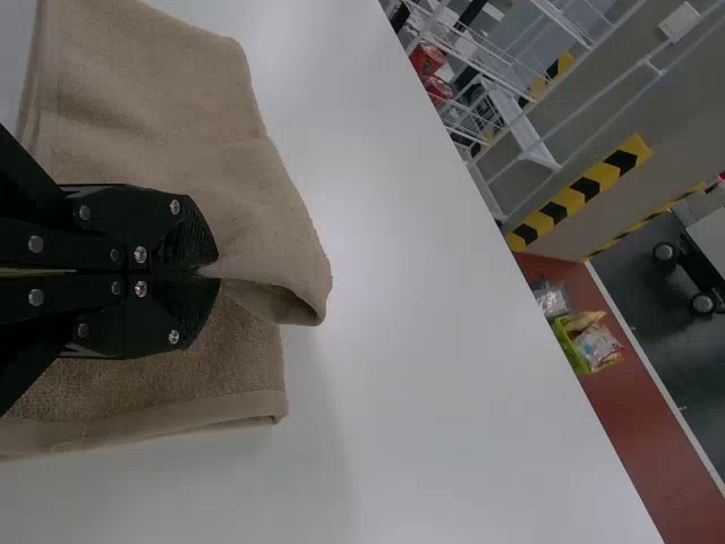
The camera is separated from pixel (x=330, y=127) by 53.4 centimetres.
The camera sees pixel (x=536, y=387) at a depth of 46.6 centimetres.
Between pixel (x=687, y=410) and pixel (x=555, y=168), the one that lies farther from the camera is pixel (x=687, y=410).
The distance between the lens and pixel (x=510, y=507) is 35.7 centimetres.
